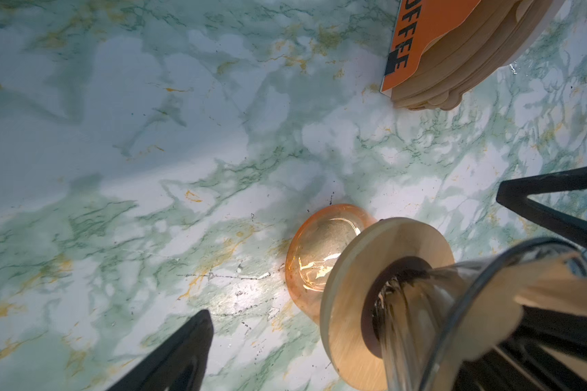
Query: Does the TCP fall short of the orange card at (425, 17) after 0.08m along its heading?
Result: Yes
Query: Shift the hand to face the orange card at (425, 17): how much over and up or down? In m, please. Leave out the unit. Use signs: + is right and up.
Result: 0.091, 0.123
